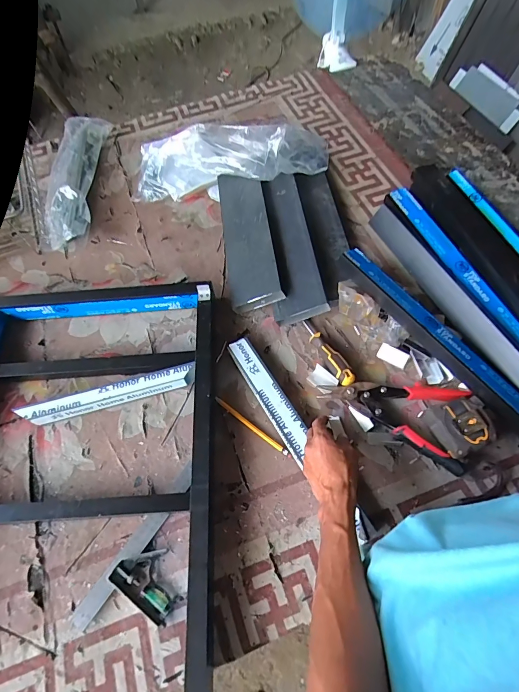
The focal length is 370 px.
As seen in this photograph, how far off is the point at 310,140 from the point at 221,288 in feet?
1.17

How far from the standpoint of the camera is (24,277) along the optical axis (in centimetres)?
77.9

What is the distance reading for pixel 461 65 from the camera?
2064 mm

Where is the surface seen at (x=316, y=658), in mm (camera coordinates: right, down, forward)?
(46, 254, 303)

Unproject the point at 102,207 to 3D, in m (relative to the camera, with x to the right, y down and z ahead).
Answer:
(-0.371, -0.327, 0.881)

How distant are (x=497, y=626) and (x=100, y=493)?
519mm

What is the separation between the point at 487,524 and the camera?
0.34m

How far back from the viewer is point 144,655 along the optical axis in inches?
18.40

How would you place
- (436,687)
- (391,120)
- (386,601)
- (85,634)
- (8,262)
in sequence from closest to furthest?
(436,687), (386,601), (85,634), (8,262), (391,120)

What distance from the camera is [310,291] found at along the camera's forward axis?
2.177 ft

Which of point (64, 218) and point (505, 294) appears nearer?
point (505, 294)

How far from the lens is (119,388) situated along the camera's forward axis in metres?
0.61

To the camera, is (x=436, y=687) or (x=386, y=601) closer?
(x=436, y=687)

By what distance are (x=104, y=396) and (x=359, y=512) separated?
1.403 feet

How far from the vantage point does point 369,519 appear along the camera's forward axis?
1.680ft

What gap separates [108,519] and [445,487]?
0.49 m

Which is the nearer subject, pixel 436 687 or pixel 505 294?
pixel 436 687

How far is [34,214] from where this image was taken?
0.86 meters

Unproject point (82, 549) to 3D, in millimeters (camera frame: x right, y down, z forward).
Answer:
(-251, 289, 528)

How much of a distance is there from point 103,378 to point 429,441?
552 mm

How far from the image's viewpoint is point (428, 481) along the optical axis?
0.55 meters

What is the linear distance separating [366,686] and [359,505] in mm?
253

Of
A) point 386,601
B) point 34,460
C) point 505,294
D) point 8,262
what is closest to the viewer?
point 386,601
